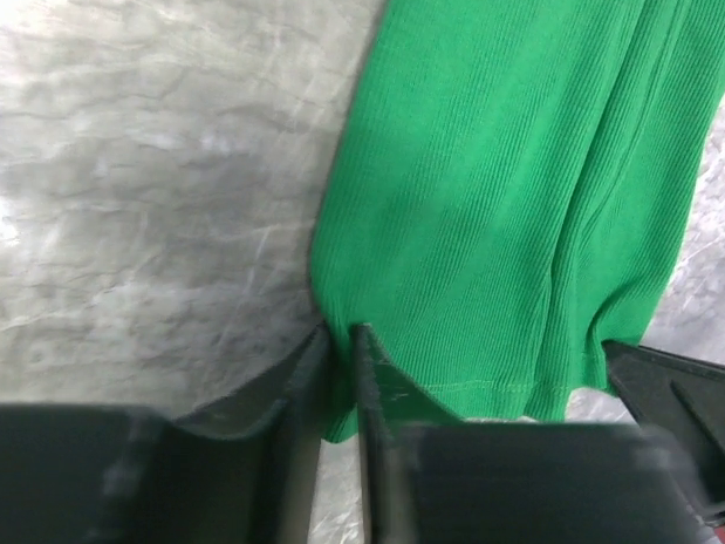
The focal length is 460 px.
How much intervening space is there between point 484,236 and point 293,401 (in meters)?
0.11

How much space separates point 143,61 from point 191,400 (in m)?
0.09

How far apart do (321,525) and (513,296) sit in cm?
12.3

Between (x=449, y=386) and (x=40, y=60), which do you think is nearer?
(x=40, y=60)

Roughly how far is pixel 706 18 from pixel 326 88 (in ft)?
0.55

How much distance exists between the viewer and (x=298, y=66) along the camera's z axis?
0.12 metres

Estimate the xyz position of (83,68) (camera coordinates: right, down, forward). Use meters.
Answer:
(-0.059, -0.043, 0.096)

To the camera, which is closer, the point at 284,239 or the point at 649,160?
the point at 284,239

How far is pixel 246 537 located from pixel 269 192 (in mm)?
86

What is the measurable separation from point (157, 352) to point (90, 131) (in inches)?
2.32

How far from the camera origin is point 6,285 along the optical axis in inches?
4.03

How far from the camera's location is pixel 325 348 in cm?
13.4

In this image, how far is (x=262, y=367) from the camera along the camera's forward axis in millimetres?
145

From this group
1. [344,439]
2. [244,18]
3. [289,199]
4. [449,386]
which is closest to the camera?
[244,18]

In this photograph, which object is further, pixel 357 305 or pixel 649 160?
pixel 649 160

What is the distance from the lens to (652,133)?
7.66 inches

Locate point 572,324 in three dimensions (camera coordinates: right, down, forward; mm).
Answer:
(90, 22, 197)

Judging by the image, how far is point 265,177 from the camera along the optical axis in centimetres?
12.4

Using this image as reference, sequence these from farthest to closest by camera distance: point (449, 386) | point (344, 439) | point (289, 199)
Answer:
1. point (449, 386)
2. point (344, 439)
3. point (289, 199)

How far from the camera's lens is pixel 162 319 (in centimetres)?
12.3

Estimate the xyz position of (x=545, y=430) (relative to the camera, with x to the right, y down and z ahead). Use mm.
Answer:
(13, 12, 33)

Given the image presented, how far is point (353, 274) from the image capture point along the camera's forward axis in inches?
5.72

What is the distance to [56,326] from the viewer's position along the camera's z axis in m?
0.11
